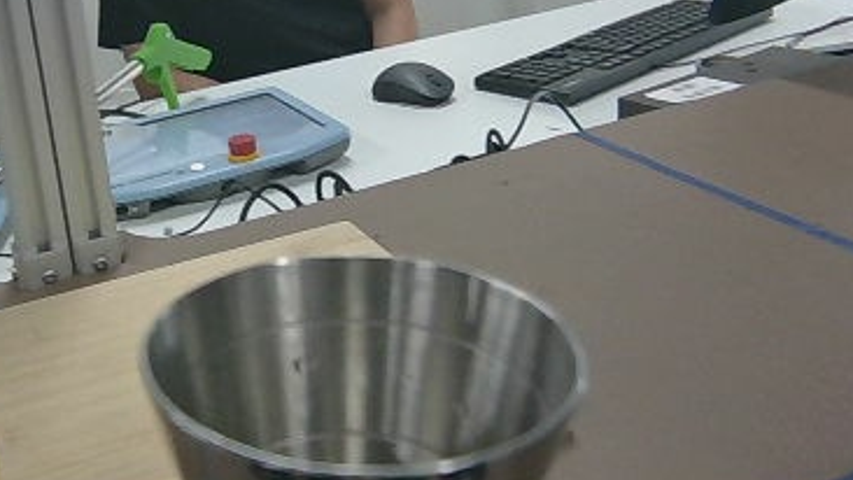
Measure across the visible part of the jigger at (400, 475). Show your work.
Physical size ≈ 3.6 cm
Edge pixels: (182, 475), (541, 475)
Size in the image = 541 - 182 = 359 px
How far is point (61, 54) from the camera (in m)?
0.640
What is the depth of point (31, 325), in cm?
60.1
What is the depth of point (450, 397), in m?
0.138
